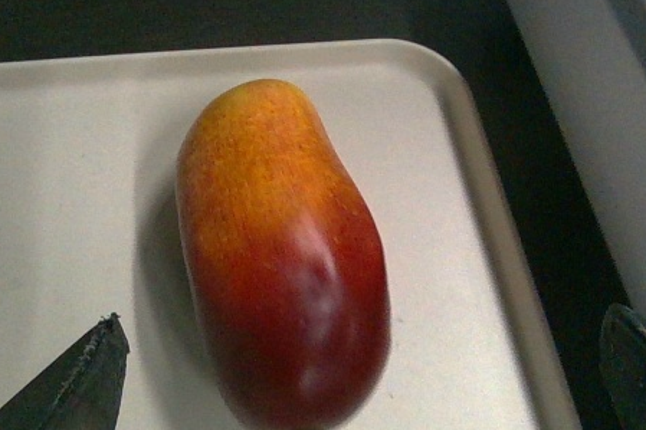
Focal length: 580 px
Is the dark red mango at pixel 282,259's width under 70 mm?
yep
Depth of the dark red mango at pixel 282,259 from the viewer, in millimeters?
The dark red mango at pixel 282,259 sits about 154 mm away.
